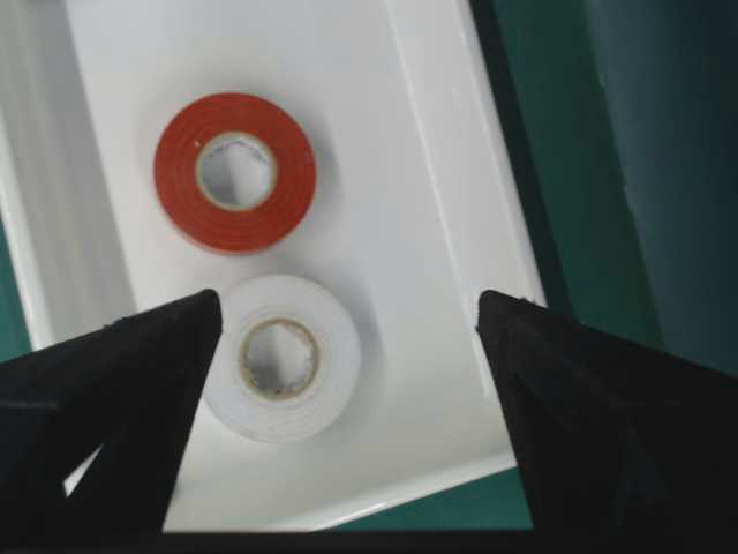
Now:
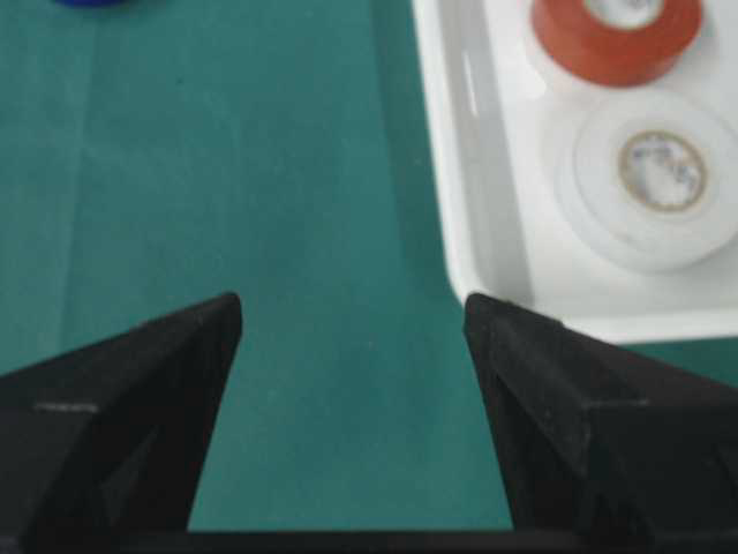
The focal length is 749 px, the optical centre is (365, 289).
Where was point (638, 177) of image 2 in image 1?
[264, 353]
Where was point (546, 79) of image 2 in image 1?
[175, 255]
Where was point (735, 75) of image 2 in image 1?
[355, 219]
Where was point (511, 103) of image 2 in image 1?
[142, 288]
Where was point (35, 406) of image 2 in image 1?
on the gripper
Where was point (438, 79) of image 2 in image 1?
[44, 334]
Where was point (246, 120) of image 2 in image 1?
out of view
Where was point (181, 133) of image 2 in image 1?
out of view
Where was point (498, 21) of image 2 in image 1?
[121, 195]
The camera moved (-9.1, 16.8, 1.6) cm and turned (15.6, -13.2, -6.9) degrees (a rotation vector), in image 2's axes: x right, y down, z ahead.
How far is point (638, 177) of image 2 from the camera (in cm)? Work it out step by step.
In image 1: (264, 353)
Lens distortion: small
Without the rotation = (264, 353) rotated by (-15.6, 13.2, 6.9) degrees = (417, 565)
Shift in y = 565 - 177 = 388 px
Pixels from centre = 565 - 289 = 276 px
Depth = (focal length · move down - pixels from centre · move ahead) / shift = (749 · 16.8 - 276 · 1.6) / 388 = (12583.2 - 441.6) / 388 = 12141.6 / 388 = 31.3 cm
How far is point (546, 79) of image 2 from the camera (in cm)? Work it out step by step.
In image 1: (175, 255)
Lens distortion: small
Without the rotation = (175, 255) rotated by (-15.6, 13.2, 6.9) degrees = (343, 448)
Shift in y = 448 - 79 = 369 px
Pixels from centre = 448 - 289 = 159 px
Depth = (focal length · move down - pixels from centre · move ahead) / shift = (749 · 16.8 - 159 · 1.6) / 369 = (12583.2 - 254.4) / 369 = 12328.8 / 369 = 33.4 cm
